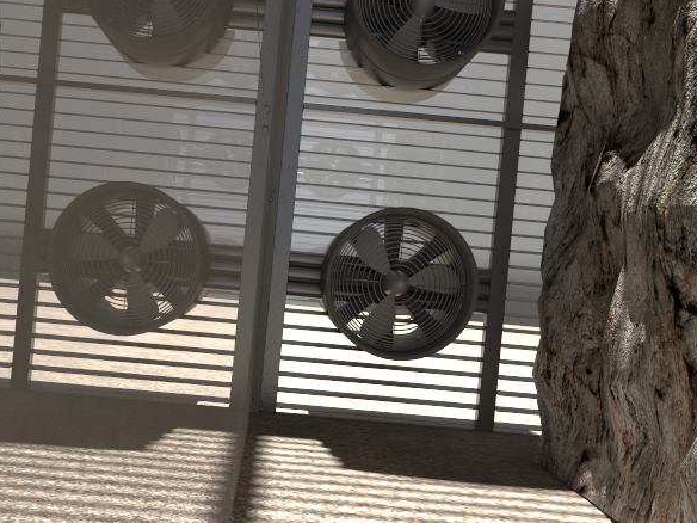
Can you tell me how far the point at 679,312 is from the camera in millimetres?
7014

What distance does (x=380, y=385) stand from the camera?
40.4 ft

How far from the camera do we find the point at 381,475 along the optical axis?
901cm

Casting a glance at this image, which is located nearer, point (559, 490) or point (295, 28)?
point (559, 490)

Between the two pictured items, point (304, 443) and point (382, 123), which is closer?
point (304, 443)

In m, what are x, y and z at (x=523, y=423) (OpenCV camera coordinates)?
(2.07, 1.92, 12.64)

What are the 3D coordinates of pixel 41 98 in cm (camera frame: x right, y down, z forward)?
(-18, -10, 62)

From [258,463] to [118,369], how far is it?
8130 millimetres

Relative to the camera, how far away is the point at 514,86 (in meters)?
12.5

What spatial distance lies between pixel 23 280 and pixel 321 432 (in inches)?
419

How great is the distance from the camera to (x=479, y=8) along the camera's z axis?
1149 centimetres

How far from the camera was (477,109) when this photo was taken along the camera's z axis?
41.5 ft

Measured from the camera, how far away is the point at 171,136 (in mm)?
1319

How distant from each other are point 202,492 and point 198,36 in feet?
5.18

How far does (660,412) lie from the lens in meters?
7.40

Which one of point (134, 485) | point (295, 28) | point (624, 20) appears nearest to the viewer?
point (134, 485)

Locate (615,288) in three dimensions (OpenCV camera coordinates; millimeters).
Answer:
(2221, 227, 8968)

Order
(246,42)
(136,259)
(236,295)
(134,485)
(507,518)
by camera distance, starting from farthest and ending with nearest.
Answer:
1. (507,518)
2. (236,295)
3. (246,42)
4. (134,485)
5. (136,259)

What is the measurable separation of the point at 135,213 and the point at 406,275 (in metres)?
11.1

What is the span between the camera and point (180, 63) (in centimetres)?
136

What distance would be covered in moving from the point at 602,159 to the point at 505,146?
3.46 meters

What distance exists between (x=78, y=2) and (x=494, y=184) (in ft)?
39.3

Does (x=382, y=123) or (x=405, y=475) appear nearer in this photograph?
(x=405, y=475)
